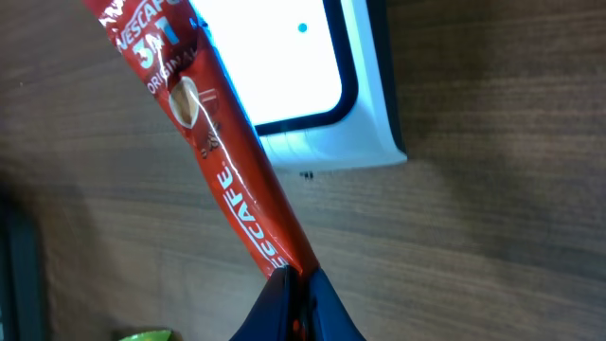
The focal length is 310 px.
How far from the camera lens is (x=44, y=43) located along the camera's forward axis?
352mm

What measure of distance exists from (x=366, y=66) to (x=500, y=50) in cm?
8.3

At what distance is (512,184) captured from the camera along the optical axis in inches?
6.10

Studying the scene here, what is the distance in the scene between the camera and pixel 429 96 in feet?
0.554

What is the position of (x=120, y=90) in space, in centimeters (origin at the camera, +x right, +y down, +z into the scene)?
(-17.4, -7.7, 29.6)

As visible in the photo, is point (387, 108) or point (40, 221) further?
point (40, 221)

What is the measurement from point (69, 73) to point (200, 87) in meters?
0.349

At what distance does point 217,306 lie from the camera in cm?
26.6

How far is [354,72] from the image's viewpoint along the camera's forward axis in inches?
4.70

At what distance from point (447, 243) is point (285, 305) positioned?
0.447 feet

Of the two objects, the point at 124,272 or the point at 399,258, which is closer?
the point at 399,258

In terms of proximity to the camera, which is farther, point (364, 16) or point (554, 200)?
point (554, 200)

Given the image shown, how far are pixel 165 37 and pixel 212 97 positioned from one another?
20mm

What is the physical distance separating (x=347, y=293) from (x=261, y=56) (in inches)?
6.24

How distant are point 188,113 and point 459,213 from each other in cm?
15.0

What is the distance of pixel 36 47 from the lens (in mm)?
363

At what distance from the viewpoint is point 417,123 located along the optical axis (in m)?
0.174

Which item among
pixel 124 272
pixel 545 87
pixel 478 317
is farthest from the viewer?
pixel 124 272

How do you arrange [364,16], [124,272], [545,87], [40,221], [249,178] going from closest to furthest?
[249,178] → [364,16] → [545,87] → [124,272] → [40,221]

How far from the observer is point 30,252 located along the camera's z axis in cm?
42.1

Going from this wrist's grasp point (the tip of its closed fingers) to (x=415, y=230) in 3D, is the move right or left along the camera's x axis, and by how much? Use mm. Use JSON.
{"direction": "right", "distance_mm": 68}

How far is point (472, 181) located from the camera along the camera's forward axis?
164 mm

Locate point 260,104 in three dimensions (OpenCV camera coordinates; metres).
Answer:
(-0.018, -0.030, 0.141)

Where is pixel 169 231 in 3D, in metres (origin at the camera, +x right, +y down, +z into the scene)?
(-0.122, 0.058, 0.285)

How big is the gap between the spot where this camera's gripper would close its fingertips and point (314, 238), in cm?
11.9

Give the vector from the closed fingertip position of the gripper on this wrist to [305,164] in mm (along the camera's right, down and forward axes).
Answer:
(3, -37, 62)

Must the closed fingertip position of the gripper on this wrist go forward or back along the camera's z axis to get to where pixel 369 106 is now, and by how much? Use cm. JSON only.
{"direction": "forward", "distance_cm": 2.8}
